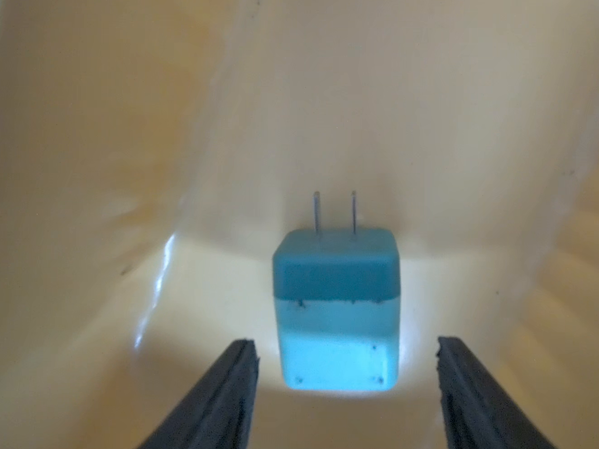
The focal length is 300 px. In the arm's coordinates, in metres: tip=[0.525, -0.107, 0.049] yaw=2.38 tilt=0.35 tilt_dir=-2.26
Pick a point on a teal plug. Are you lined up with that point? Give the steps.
Teal plug: pixel (337, 288)
Spot straight below the gripper: (346, 349)
Error right in the image ~ -0.003 m
Error up in the image ~ 0.019 m
Image right, in the arm's axes = (cos(yaw), sin(yaw)) = (cos(2.38), sin(2.38)) = (-0.724, 0.690)
Image up, in the arm's axes = (-sin(yaw), cos(yaw)) = (-0.690, -0.724)
Move = error right * image right + error up * image up = -0.003 * (-0.724, 0.690) + 0.019 * (-0.690, -0.724) = (-0.011, -0.016) m
Target = tip + move = (0.525, -0.107) + (-0.011, -0.016) = (0.514, -0.123) m
Distance to move = sqrt((-0.011)**2 + (-0.016)**2) = 0.019 m
Lined up (within 0.02 m)? 0.019 < 0.02, so yes
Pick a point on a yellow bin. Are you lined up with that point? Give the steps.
Yellow bin: pixel (382, 53)
Spot straight below the gripper: (346, 349)
Error right in the image ~ 0.013 m
Error up in the image ~ 0.090 m
Image right, in the arm's axes = (cos(yaw), sin(yaw)) = (cos(2.38), sin(2.38)) = (-0.724, 0.690)
Image up, in the arm's axes = (-sin(yaw), cos(yaw)) = (-0.690, -0.724)
Move = error right * image right + error up * image up = 0.013 * (-0.724, 0.690) + 0.090 * (-0.690, -0.724) = (-0.072, -0.056) m
Target = tip + move = (0.525, -0.107) + (-0.072, -0.056) = (0.453, -0.163) m
Distance to move = sqrt((-0.072)**2 + (-0.056)**2) = 0.091 m
Lined up (within 0.02 m)? 0.091 >= 0.02, so no
